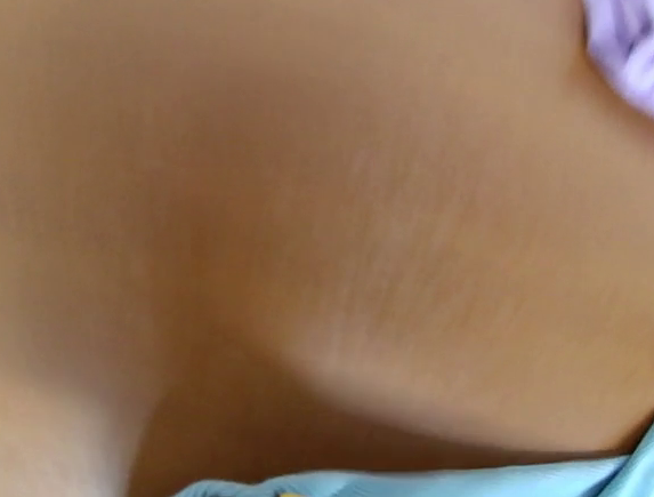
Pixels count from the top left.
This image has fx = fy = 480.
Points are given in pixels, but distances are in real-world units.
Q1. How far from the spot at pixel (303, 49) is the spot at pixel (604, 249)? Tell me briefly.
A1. It's about 5.0 in.

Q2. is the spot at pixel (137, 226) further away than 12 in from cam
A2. no

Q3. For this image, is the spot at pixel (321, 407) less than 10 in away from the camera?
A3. yes

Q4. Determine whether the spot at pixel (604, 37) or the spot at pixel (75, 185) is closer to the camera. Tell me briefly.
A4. Going with the spot at pixel (75, 185).

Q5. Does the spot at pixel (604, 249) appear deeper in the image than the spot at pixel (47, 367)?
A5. yes

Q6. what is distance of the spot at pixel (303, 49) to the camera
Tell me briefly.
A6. Around 5.0 in.

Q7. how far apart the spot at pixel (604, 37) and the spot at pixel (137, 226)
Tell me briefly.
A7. Approximately 7.1 in.

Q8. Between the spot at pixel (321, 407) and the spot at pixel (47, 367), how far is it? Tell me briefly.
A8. Somewhere around 3.0 in.

